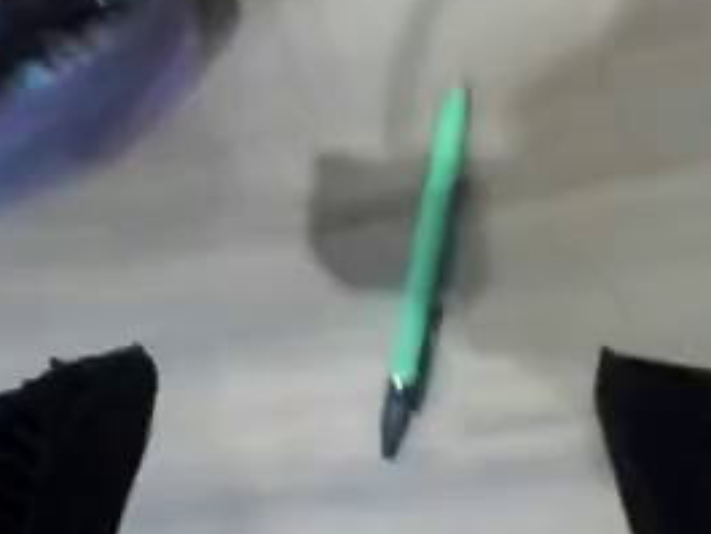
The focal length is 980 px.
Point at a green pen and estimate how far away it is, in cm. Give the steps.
Location: (425, 258)
Edges: (392, 461), (461, 89)
Apparent span = sqrt((461 - 392)^2 + (461 - 89)^2) = 378 px
True span ≈ 14.5 cm
Distance from the camera = focal length * true span / apparent span = 980 * 14.5 / 378 = 37.6 cm
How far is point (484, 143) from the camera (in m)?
0.351
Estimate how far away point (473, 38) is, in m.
0.343
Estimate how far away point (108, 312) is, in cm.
39.1
